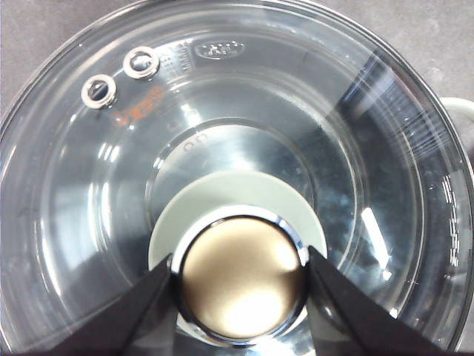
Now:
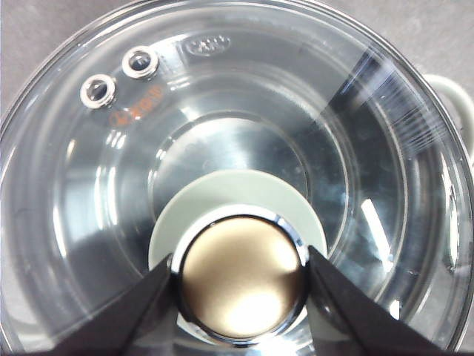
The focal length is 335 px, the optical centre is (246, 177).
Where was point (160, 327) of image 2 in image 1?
on the gripper
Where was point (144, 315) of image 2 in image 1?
on the gripper
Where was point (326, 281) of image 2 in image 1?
on the gripper
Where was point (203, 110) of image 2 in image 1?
[206, 115]
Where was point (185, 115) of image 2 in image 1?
[187, 119]
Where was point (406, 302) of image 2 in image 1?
hidden
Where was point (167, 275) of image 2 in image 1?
on the gripper
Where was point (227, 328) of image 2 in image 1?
moved
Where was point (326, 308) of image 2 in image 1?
on the gripper
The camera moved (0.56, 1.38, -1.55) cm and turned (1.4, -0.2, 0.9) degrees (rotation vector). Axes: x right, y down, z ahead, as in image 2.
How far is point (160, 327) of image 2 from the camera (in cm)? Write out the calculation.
Match in image 1: it moves with the camera, so can't triangulate
Depth ≈ 9.7 cm
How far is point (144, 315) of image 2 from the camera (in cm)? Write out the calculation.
Match in image 1: it moves with the camera, so can't triangulate
Depth ≈ 8.6 cm
